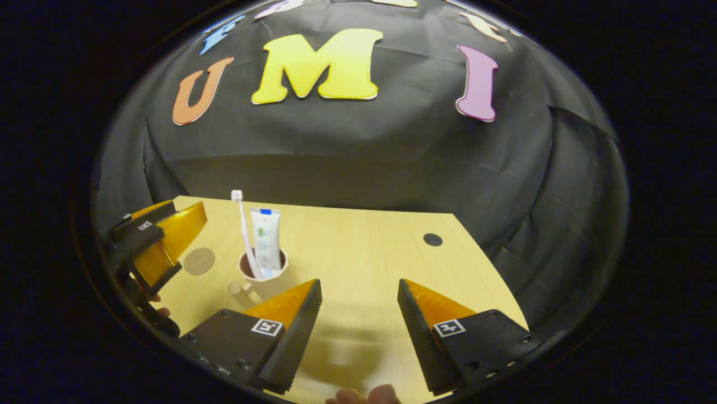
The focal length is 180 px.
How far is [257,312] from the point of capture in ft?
0.261

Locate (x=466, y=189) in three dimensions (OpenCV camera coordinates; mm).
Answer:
(365, -64, 538)

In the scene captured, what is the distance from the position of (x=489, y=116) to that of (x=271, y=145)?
66.2cm

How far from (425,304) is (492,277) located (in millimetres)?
380

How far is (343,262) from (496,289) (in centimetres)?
36.7

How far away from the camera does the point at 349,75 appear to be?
359mm

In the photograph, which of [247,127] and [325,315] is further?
[247,127]

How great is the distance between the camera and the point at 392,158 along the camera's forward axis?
0.484 metres

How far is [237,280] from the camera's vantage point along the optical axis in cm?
26.0

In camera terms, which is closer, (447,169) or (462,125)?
(462,125)

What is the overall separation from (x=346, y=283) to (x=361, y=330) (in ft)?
0.368

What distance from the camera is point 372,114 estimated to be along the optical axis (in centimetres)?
41.4

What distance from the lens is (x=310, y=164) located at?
49.0cm

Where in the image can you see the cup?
(263,276)

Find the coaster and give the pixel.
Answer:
(198, 261)

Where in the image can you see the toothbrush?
(245, 233)

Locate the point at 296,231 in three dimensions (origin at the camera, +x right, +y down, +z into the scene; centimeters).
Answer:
(-16.6, 7.4, 45.0)

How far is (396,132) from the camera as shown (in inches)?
17.22

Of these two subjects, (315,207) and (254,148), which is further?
(315,207)

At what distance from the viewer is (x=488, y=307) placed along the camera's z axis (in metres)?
0.239
